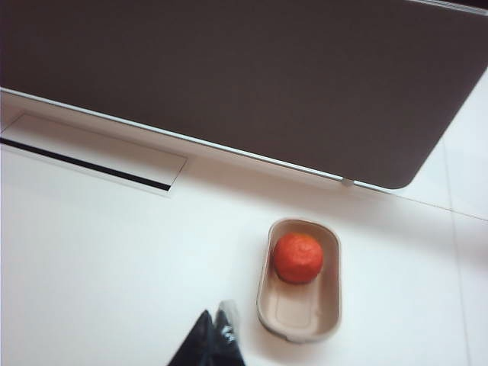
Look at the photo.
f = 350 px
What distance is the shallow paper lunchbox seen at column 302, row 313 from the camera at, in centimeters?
approx. 49.1cm
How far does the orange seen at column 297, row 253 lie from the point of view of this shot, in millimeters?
approx. 468mm
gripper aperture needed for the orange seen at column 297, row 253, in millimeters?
approx. 68mm
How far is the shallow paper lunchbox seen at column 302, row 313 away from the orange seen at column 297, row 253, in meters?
approx. 0.092m
